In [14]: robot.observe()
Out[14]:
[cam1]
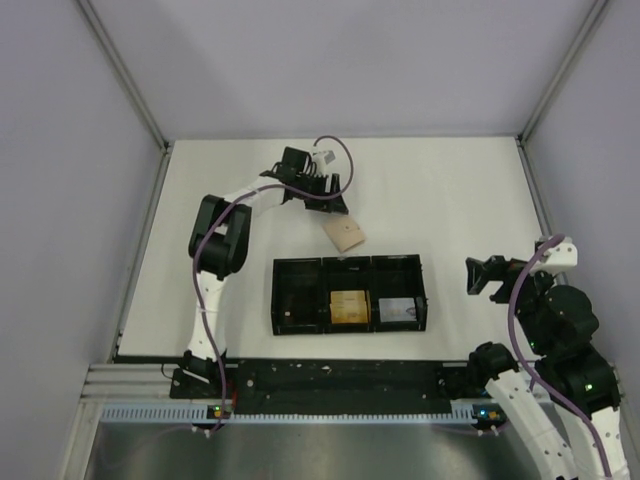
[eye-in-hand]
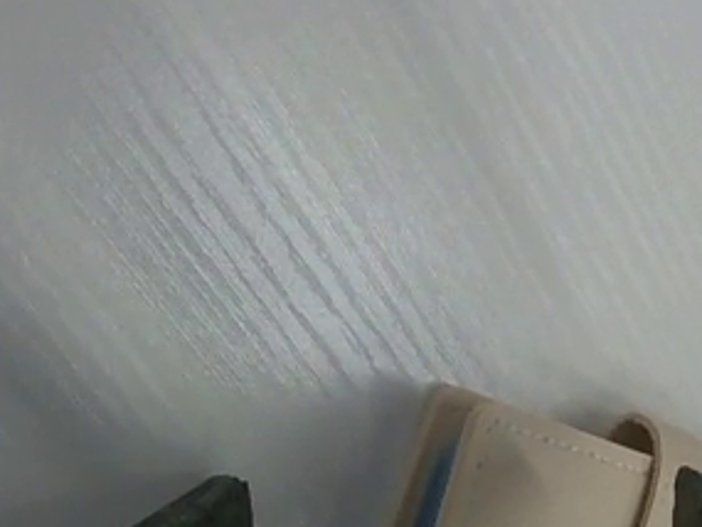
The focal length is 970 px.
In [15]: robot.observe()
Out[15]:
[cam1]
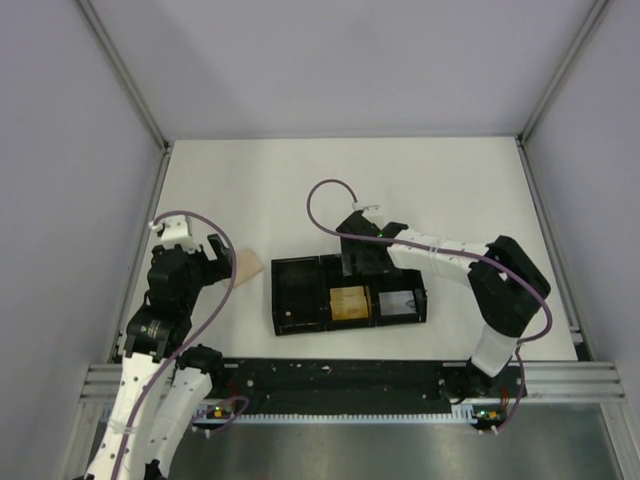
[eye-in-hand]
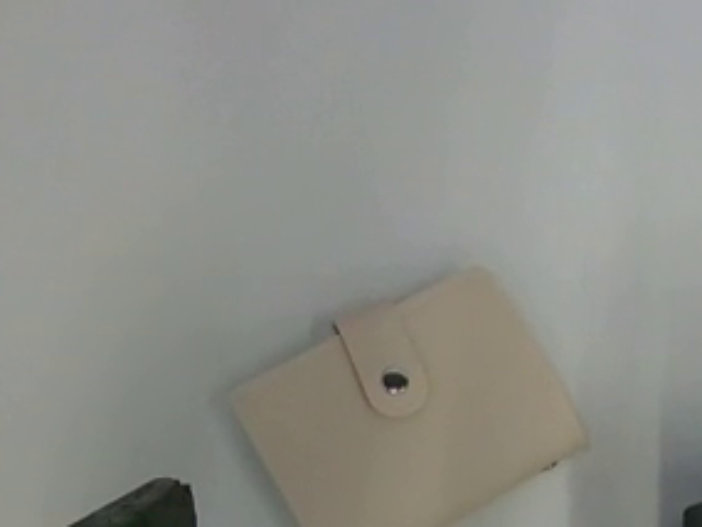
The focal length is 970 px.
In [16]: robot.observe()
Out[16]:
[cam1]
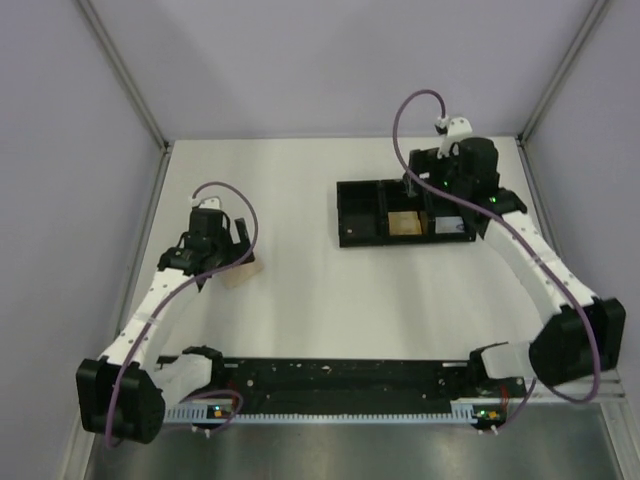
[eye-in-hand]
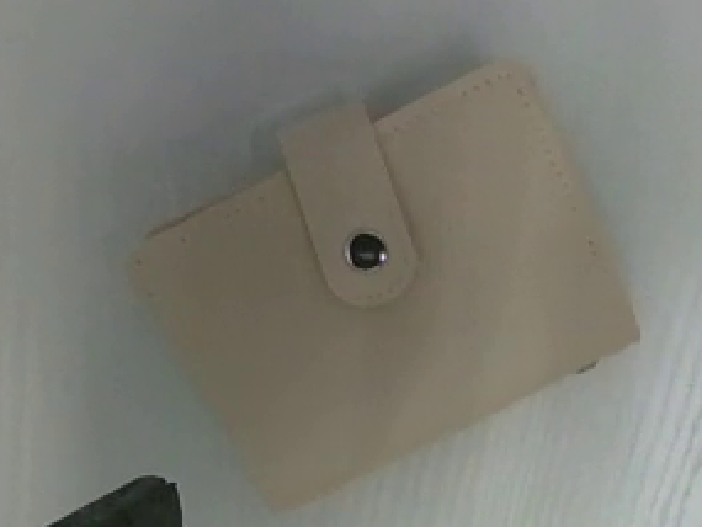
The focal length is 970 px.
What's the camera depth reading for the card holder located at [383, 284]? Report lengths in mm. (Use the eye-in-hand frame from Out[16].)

It's 228 millimeters away.

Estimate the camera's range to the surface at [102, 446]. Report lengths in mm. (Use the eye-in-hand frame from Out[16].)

Maybe 249 millimeters.

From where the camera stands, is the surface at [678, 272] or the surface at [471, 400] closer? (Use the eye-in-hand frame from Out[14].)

Going with the surface at [471, 400].

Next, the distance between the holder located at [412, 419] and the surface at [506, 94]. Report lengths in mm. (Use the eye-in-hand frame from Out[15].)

Best guess: 147 millimeters.

